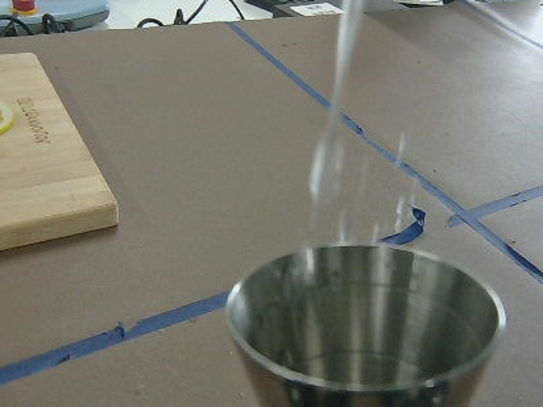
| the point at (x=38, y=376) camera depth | 30.8 cm |
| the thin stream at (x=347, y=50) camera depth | 70.3 cm |
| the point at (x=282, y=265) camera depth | 20.3 cm |
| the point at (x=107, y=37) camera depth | 63.8 cm |
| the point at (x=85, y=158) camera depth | 42.9 cm |
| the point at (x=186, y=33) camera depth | 67.7 cm |
